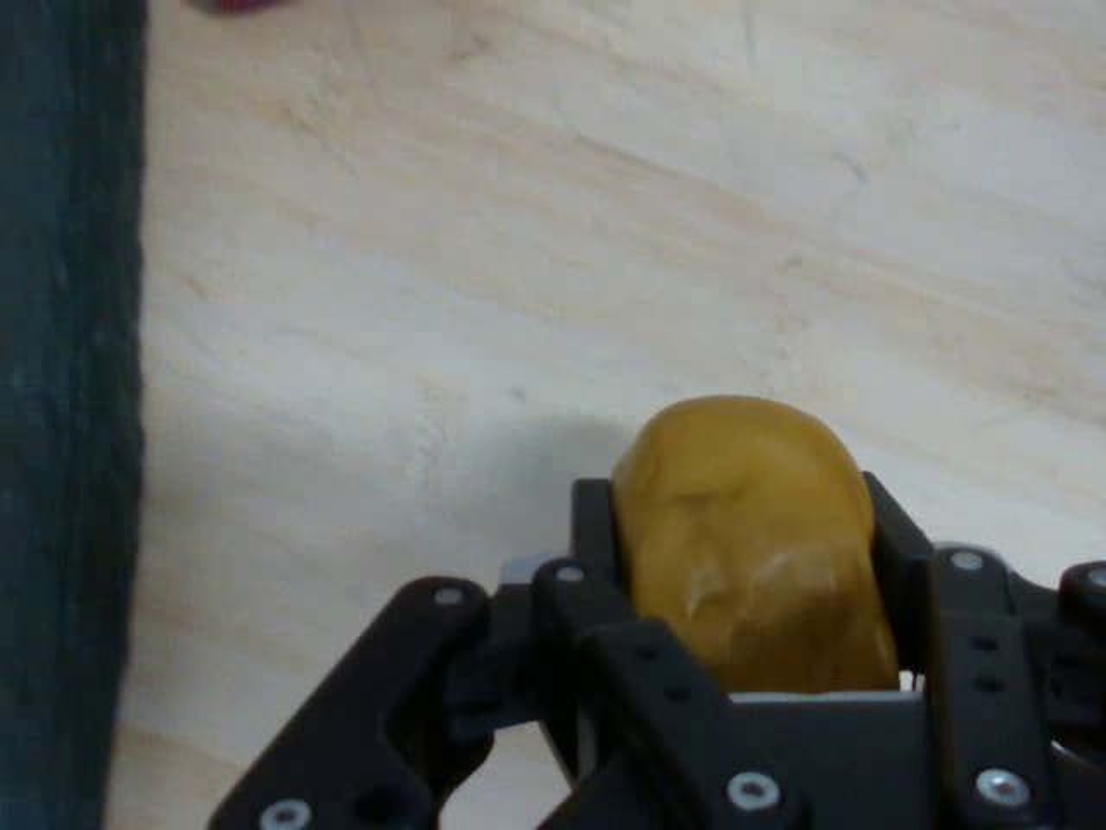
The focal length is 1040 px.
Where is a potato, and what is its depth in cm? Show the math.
Pixel: (743, 505)
Endpoints: (628, 571), (873, 530)
Apparent size = sqrt((873 - 628)^2 + (571 - 530)^2) = 248 px
Real size ≈ 4.1 cm
Distance = focal length * real size / apparent size = 1040 * 4.1 / 248 = 17.2 cm
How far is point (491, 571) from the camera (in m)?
0.247
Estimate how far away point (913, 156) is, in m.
0.271
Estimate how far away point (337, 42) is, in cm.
27.0
